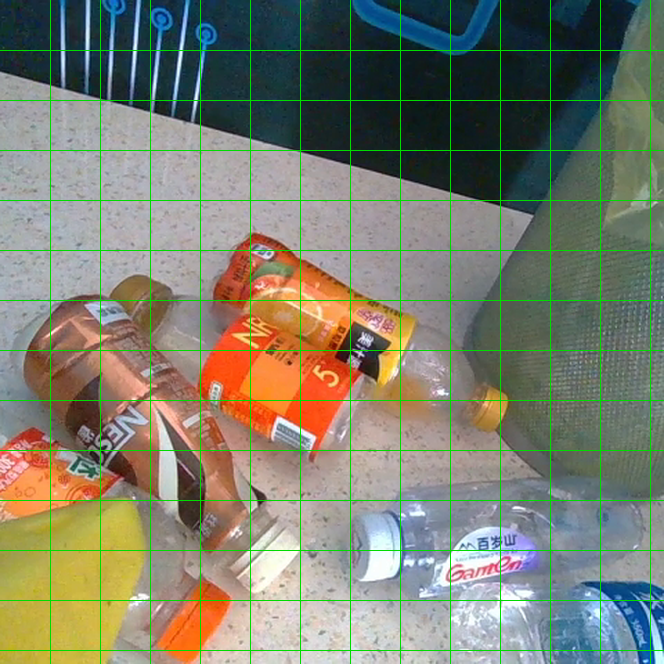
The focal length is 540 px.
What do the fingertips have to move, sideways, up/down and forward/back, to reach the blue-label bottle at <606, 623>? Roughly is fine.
10 centimetres right, then 18 centimetres down, then 11 centimetres forward

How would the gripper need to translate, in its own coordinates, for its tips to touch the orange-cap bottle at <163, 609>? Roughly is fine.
10 centimetres left, then 13 centimetres down, then 7 centimetres forward

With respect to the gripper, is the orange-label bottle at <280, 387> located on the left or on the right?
Left

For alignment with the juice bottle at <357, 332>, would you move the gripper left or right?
Left

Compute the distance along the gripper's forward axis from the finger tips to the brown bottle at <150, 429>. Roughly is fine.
About 13 centimetres

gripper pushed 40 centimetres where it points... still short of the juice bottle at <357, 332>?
No

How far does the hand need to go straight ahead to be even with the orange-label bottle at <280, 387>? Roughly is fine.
About 17 centimetres

